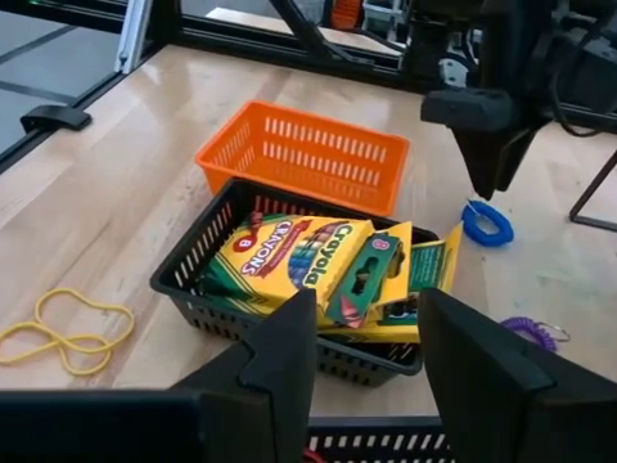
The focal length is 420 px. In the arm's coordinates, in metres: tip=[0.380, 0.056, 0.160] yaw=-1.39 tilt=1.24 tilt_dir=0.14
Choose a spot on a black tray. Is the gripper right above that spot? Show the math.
Black tray: pixel (198, 308)
Spot straight below the gripper: below the image
Gap right in the image ≈ -0.072 m
Gap up in the image ≈ 0.083 m
Image right, in the arm's axes = (cos(yaw), sin(yaw)) = (cos(-1.39), sin(-1.39)) = (0.180, -0.984)
Image up, in the arm's axes = (-sin(yaw), cos(yaw)) = (0.984, 0.180)
Move = gap right × image right + gap up × image up = -0.072 × (0.180, -0.984) + 0.083 × (0.984, 0.180) = (0.069, 0.086) m
New position = tip + move = (0.380, 0.056) + (0.069, 0.086) = (0.449, 0.142) m
Length of the move = √(0.069² + 0.086²) = 0.110 m
Lined up (within 0.02 m)? 0.110 ≥ 0.02, so no
